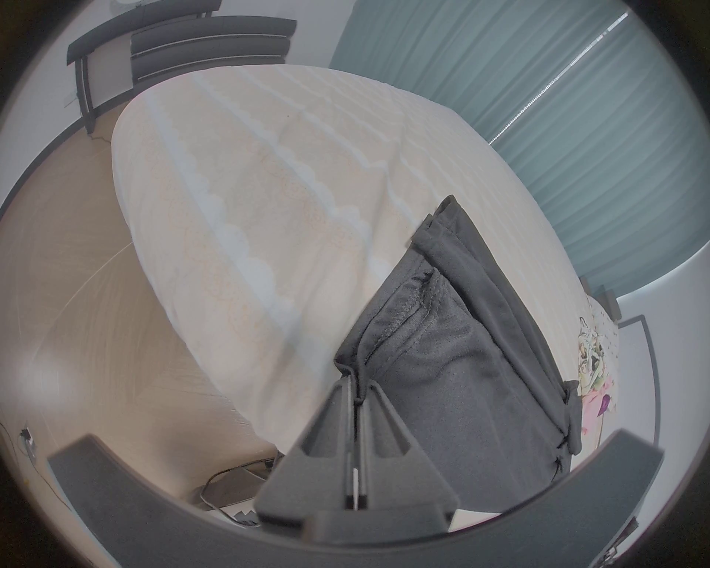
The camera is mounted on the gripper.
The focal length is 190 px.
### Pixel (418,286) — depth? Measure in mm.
133

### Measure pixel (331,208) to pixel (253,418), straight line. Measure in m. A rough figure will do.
0.15

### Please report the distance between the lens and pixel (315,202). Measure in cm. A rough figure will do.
13

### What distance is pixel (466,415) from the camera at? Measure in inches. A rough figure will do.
4

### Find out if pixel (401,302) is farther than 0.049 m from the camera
Yes.

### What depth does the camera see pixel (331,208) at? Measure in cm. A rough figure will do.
14

